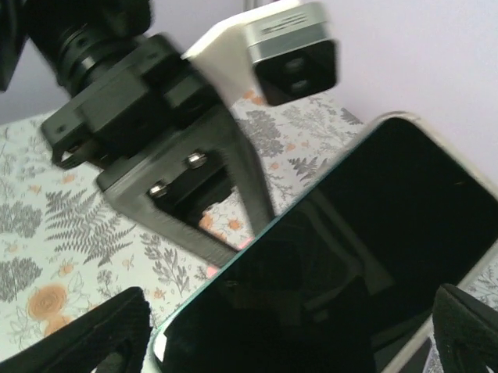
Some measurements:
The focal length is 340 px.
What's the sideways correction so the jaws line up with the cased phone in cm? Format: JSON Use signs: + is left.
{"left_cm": -0.9}
